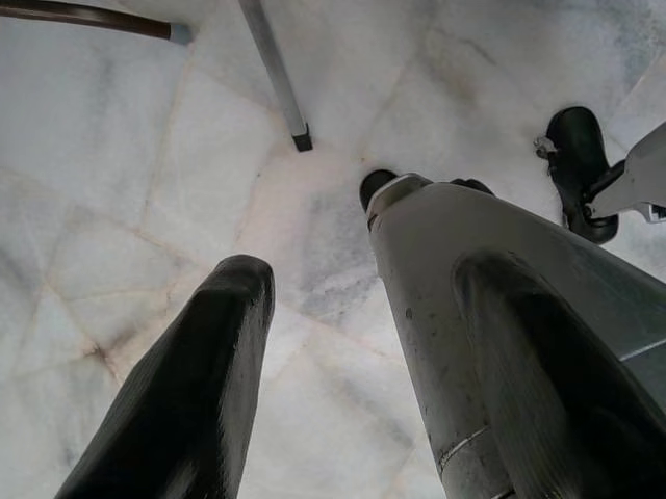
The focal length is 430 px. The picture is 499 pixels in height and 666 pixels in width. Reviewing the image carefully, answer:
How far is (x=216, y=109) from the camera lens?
0.589m

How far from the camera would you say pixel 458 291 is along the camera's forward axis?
0.102 m

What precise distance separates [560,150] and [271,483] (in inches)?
27.12

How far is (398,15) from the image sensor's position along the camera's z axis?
21.64 inches

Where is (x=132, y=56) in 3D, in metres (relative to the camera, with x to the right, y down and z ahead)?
(-0.285, -0.268, 0.580)

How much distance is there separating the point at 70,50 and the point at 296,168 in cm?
35.3

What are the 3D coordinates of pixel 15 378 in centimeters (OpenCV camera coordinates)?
(-54.5, 21.6, 70.8)

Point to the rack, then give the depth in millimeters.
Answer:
(275, 73), 463 millimeters

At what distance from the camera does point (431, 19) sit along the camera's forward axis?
0.548 m

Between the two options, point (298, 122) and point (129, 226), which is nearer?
point (298, 122)

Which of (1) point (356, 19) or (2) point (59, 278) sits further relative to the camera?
(2) point (59, 278)

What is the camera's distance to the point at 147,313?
2.182ft

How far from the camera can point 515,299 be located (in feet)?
0.247

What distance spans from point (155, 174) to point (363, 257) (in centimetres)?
32.8

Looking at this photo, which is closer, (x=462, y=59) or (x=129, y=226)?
(x=462, y=59)

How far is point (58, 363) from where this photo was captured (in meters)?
0.696

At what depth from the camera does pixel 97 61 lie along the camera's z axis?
0.584 m

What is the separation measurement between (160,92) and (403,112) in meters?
0.339
